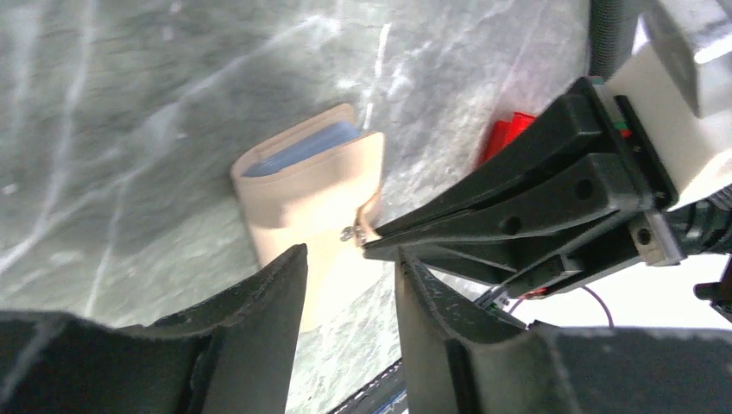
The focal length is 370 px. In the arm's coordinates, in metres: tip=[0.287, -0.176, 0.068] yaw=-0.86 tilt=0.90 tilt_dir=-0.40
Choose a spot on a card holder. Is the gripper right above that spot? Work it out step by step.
Card holder: pixel (306, 178)
Where the gripper would land: (293, 221)
Offset right in the picture ≈ 0.009 m
Offset up in the picture ≈ 0.018 m
Picture right, in the arm's axes = (cos(yaw), sin(yaw)) = (cos(-0.86), sin(-0.86)) = (0.652, -0.758)
Picture up, in the arm's axes = (-sin(yaw), cos(yaw)) = (0.758, 0.652)
Move = offset right · picture right + offset up · picture up = 0.009 · (0.652, -0.758) + 0.018 · (0.758, 0.652) = (0.020, 0.005) m
New position = tip + move = (0.287, -0.176) + (0.020, 0.005) = (0.307, -0.171) m
Distance to move = √(0.020² + 0.005²) = 0.021 m
Lined up (within 0.02 m)? 0.021 ≥ 0.02, so no
